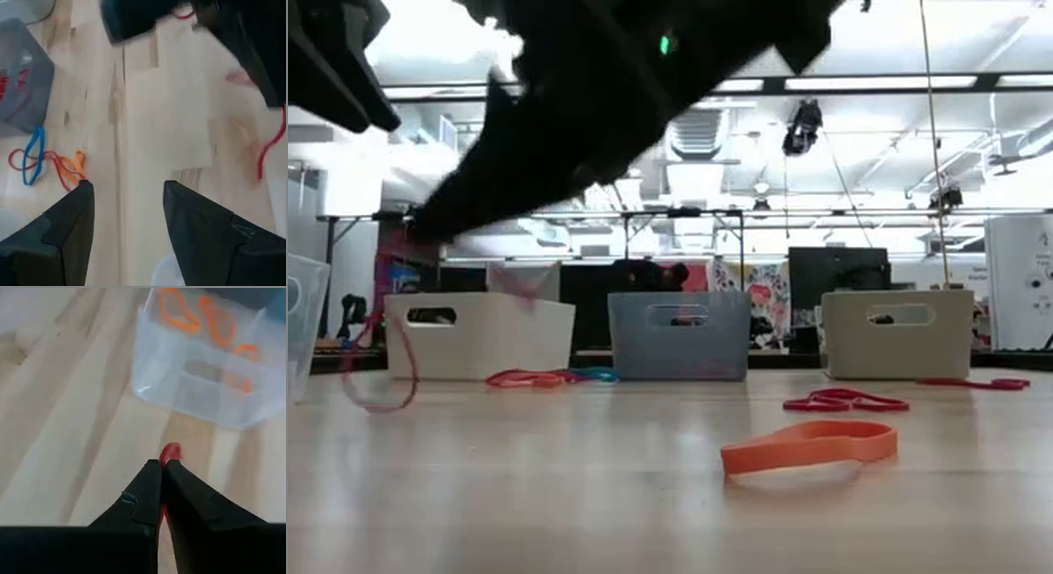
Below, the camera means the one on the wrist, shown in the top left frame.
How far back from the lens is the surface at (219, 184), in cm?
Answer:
26 cm or so.
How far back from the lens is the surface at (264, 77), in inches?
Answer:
Depth: 7 in.
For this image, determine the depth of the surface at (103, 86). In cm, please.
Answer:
It's about 34 cm away.
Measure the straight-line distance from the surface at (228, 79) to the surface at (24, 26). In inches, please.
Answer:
10 in
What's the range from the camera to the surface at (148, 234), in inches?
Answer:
About 10 in from the camera.
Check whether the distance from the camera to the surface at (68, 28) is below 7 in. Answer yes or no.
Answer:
No
